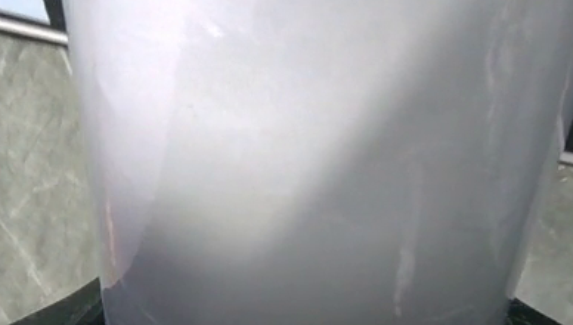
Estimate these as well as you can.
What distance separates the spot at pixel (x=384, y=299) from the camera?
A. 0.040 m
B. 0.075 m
B

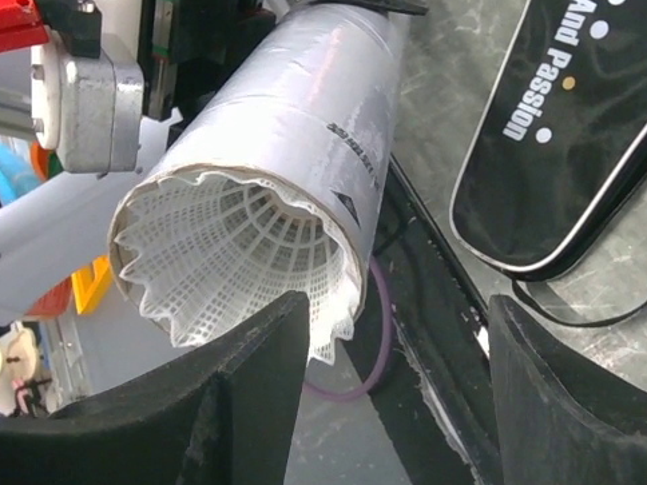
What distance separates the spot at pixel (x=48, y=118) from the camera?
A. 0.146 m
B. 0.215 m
B

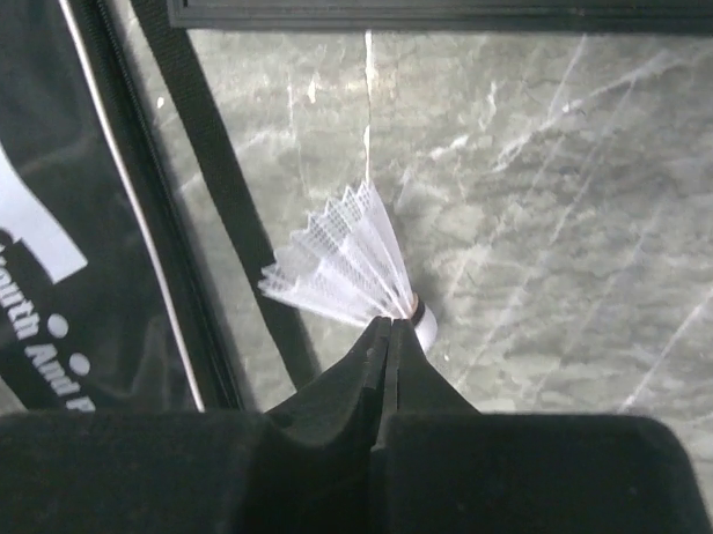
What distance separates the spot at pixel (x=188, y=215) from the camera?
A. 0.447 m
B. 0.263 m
B

